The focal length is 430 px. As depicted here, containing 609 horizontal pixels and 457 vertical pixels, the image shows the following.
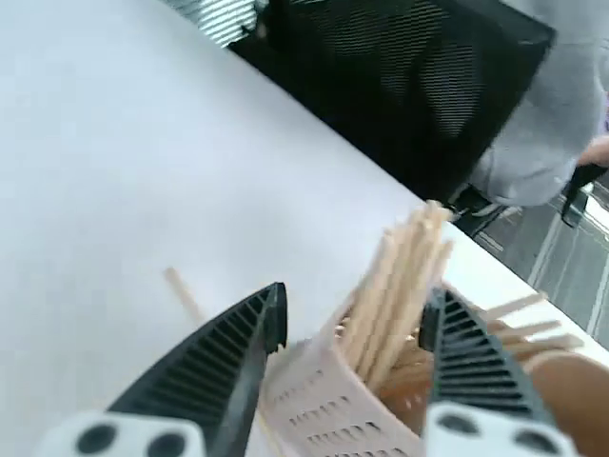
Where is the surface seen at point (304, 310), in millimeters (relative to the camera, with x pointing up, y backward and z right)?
(-74, -364, 5)

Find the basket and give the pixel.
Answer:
[319,405]

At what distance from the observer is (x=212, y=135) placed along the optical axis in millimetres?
428

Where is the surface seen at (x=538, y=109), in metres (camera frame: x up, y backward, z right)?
(0.135, -0.519, 0.286)

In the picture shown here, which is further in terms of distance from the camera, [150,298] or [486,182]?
[486,182]

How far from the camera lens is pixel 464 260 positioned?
0.44m

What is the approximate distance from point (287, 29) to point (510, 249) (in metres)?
1.30

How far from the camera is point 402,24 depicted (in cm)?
44.6

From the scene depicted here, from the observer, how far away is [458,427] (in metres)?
0.07

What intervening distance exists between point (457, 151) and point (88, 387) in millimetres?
414

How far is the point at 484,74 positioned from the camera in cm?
40.5

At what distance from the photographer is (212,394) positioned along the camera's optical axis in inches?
3.47

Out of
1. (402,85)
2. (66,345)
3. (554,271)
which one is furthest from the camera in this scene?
(554,271)

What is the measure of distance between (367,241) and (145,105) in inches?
10.00

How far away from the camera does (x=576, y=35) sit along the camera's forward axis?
1.500 ft

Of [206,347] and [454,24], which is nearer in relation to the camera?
[206,347]

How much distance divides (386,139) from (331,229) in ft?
0.63

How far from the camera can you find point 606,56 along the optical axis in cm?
46.8
